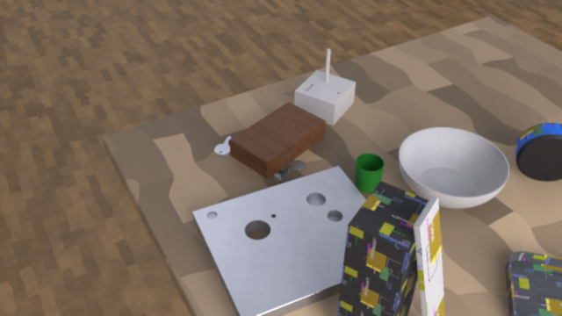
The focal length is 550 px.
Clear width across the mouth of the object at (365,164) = 3.7 centimetres
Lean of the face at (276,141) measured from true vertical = 90°
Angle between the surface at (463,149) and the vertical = 34°
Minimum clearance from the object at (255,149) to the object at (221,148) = 0.6 centimetres
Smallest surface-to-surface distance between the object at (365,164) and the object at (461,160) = 1.9 centimetres
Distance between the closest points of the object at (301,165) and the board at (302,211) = 3.1 centimetres
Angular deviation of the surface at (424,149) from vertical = 37°
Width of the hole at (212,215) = 1.4 centimetres
